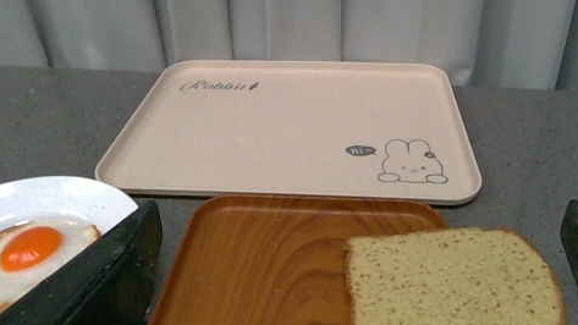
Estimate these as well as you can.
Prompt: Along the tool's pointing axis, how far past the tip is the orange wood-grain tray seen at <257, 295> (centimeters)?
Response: About 17.0 cm along the axis.

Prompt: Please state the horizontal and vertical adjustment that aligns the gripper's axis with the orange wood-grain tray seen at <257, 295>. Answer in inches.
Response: Move the gripper 2.0 in to the left and 9.5 in down.

